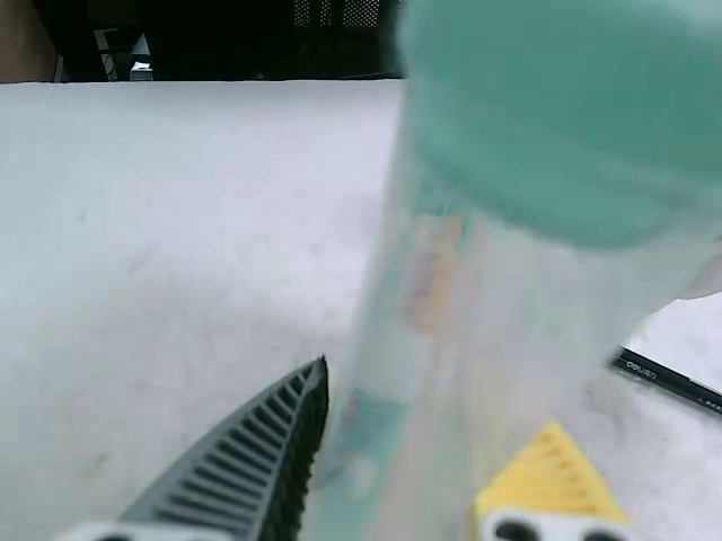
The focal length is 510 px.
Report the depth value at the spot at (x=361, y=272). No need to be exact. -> The depth is 30 centimetres.
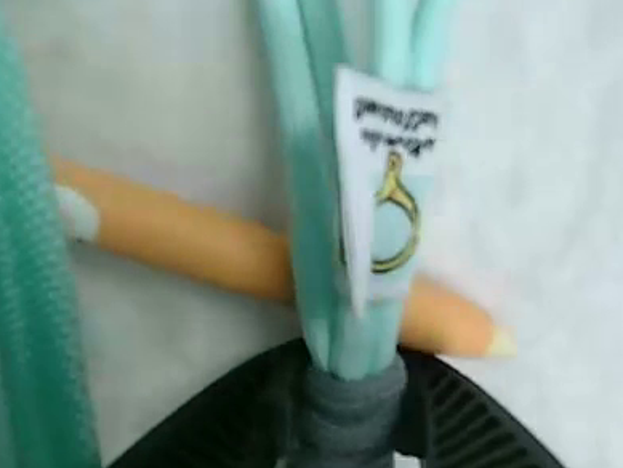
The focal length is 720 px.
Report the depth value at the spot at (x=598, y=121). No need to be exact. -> The depth is 12 centimetres.
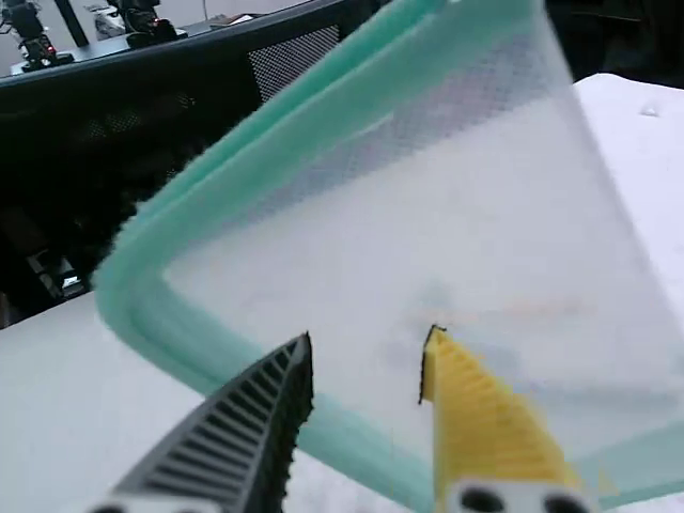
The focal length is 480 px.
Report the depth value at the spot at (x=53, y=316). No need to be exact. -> The depth is 45 centimetres.
